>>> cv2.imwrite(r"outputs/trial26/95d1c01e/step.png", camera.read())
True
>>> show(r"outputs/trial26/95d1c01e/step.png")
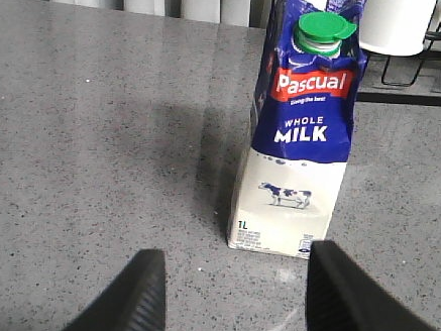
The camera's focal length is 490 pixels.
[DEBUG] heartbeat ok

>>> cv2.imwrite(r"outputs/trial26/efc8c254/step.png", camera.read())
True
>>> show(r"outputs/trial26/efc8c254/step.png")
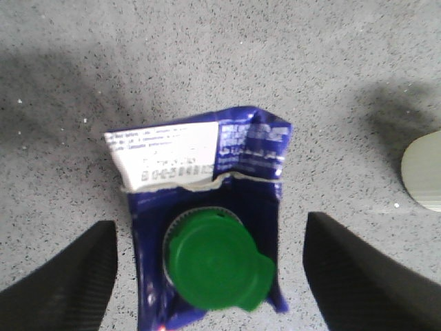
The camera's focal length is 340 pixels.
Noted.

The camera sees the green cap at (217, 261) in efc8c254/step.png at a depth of 11.3 cm.
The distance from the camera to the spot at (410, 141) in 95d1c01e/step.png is 55.1 cm.
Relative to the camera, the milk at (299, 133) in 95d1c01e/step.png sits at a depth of 32.0 cm.
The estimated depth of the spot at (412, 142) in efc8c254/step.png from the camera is 34.1 cm.
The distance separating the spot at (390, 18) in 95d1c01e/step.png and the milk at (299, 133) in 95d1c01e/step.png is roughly 28.1 cm.
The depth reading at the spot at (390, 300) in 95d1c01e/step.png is 8.7 cm.
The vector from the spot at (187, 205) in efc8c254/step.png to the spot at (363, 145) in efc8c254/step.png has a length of 27.7 cm.
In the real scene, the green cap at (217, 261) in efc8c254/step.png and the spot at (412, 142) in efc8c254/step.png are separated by 30.2 cm, point to point.
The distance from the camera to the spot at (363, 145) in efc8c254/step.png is 35.1 cm.
